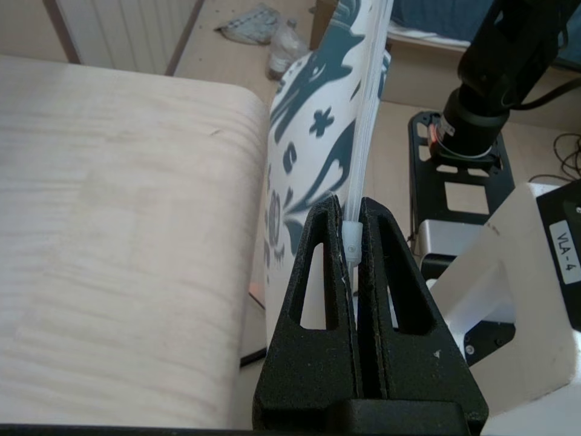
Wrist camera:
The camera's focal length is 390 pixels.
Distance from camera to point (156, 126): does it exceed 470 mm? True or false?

false

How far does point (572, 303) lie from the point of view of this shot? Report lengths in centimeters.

about 20.6 cm

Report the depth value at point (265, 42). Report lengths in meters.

about 1.637 m

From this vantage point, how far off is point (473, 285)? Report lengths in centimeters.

about 33.5 cm

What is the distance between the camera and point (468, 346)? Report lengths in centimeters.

about 43.4 cm

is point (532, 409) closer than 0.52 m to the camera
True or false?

true

